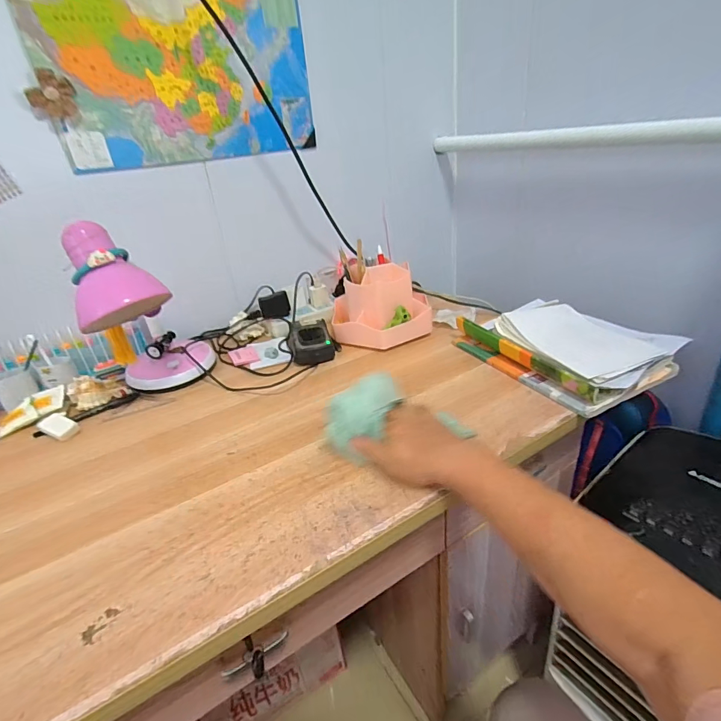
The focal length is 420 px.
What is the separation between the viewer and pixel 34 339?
25.69 inches

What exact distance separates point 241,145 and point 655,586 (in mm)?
837

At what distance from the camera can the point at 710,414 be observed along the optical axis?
69.5 cm

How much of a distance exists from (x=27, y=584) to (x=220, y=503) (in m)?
0.171

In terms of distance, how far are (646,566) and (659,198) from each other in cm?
67.2

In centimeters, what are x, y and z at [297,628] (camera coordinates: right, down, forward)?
(-6.4, 27.0, 42.1)

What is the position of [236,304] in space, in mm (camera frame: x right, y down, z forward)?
(-250, -113, 844)

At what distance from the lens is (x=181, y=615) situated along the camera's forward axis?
13.34 inches

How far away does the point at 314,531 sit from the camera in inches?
15.85

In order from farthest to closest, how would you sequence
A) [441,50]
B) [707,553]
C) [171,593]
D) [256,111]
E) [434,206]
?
[434,206] → [441,50] → [256,111] → [707,553] → [171,593]

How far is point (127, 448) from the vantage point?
1.796ft

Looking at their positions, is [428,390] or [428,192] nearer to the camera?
[428,390]

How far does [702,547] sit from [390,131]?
0.890m

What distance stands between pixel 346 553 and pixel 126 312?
388 mm

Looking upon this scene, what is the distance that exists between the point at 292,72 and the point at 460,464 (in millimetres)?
754

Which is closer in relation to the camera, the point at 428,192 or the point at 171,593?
the point at 171,593

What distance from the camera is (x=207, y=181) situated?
0.753m

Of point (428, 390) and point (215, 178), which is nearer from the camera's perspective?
point (428, 390)

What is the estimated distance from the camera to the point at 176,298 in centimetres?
79.0

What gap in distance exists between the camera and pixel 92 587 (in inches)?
14.54

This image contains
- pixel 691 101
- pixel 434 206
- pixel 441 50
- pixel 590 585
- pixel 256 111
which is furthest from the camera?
pixel 434 206

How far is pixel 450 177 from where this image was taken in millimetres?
1025

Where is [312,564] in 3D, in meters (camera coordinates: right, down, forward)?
(-0.043, 0.180, 0.369)
